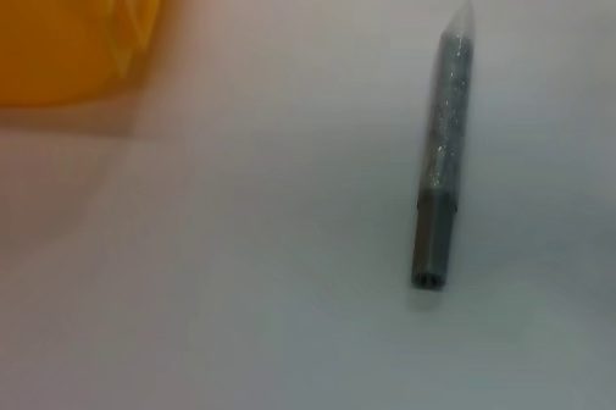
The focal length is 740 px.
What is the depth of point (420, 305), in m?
0.245
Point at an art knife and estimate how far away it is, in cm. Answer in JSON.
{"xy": [438, 183], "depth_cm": 26.4}
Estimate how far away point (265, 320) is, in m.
0.242
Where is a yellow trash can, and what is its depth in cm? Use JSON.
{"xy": [61, 50], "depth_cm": 25.4}
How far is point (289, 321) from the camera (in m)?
0.242
